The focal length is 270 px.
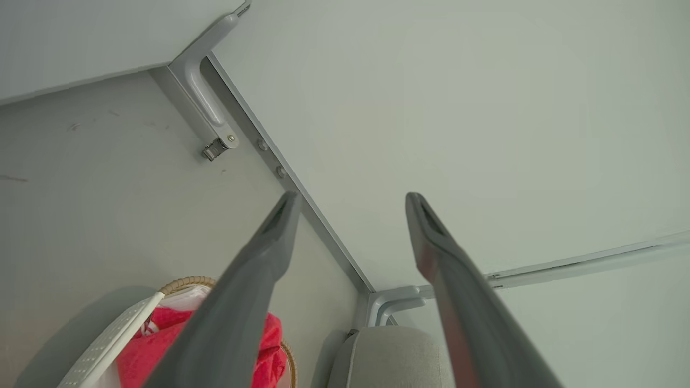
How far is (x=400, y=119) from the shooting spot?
0.611m

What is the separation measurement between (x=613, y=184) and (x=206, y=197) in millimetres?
922

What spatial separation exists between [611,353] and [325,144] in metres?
1.265

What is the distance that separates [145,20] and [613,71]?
0.769 meters

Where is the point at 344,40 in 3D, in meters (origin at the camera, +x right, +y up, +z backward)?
(-0.003, 0.300, -0.546)

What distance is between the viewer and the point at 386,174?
69.9 cm

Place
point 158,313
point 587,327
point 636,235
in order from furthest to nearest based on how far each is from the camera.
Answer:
point 587,327, point 636,235, point 158,313

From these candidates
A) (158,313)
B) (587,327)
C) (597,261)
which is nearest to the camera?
(158,313)

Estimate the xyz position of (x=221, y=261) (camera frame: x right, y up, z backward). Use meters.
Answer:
(-0.267, -0.165, -0.560)

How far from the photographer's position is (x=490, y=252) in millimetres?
768

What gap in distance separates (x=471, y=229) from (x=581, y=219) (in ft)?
0.866

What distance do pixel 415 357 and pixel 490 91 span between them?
2.001ft

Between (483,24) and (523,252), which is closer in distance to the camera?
(483,24)

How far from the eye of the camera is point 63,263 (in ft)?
1.132

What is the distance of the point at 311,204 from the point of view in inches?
31.77

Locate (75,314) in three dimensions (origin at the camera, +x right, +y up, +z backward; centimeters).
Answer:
(-37.3, -17.9, -33.9)

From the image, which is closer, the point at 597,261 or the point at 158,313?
the point at 158,313

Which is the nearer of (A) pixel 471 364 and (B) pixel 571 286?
(A) pixel 471 364

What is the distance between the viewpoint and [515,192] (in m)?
0.651

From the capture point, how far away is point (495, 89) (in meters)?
0.534

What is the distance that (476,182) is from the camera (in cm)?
65.7

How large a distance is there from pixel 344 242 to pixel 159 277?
52.7 centimetres

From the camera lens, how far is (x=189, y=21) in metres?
0.402
